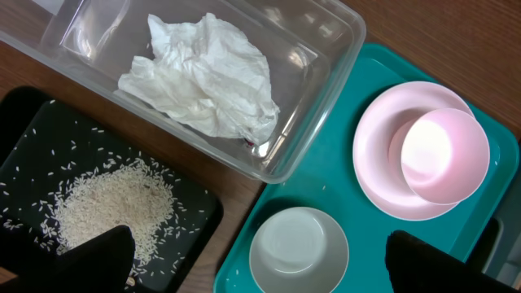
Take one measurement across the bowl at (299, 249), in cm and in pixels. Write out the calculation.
Actual size ≈ 12.2 cm
Opposite edges: (250, 250), (348, 250)
Size in pixels = 348 - 250 = 98 px
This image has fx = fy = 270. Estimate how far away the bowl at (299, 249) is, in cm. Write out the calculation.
Distance = focal length * actual size / size in pixels = 270 * 12.2 / 98 = 33.6 cm
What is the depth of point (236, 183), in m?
0.351
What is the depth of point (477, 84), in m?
0.383
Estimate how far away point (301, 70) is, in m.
0.351
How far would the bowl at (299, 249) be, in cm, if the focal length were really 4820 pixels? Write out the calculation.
Distance = focal length * actual size / size in pixels = 4820 * 12.2 / 98 = 600.0 cm
